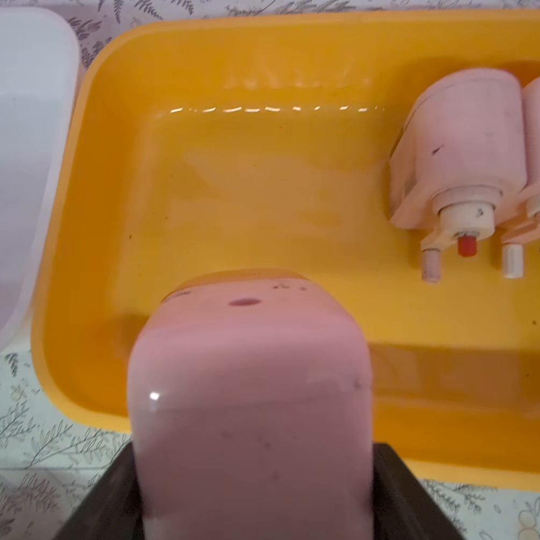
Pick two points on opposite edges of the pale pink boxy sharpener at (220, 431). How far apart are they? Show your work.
Actual size ≈ 4.9 cm
Edge pixels: (132, 432), (371, 430)
Apparent size = √((371 - 132)² + (432 - 430)²) = 239 px
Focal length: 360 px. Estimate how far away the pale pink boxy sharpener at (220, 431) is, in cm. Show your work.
Depth = focal length · actual size / apparent size = 360 · 4.9 / 239 = 7.4 cm
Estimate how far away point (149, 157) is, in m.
0.312
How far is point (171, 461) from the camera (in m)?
0.070
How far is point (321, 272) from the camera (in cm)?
27.2
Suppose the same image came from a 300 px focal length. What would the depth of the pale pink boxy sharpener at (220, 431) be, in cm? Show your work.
Depth = focal length · actual size / apparent size = 300 · 4.9 / 239 = 6.2 cm
